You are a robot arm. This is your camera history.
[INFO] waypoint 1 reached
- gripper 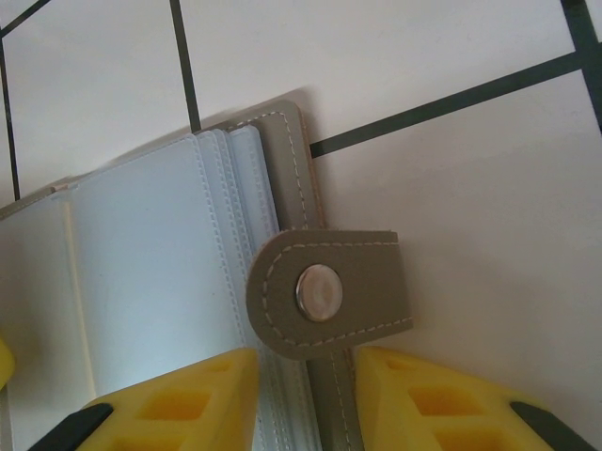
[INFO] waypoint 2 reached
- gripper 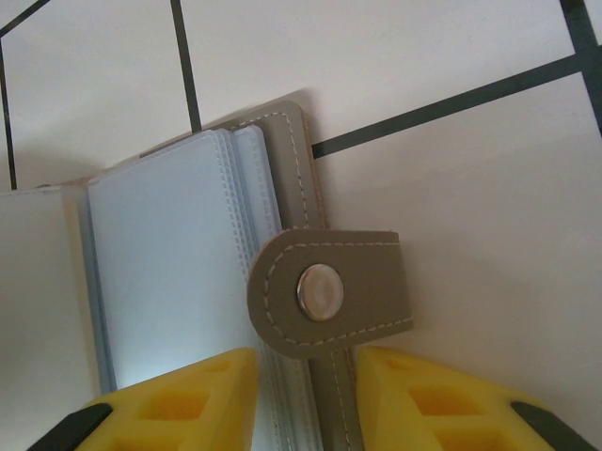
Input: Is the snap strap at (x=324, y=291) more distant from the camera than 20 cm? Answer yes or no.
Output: No
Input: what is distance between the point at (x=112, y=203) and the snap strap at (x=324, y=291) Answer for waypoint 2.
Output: 8.1 cm
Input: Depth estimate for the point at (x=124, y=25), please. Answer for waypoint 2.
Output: 13.2 cm
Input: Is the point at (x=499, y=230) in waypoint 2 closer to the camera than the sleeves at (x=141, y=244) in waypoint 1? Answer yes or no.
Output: Yes
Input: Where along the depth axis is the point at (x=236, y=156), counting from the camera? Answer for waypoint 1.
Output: 9.9 cm
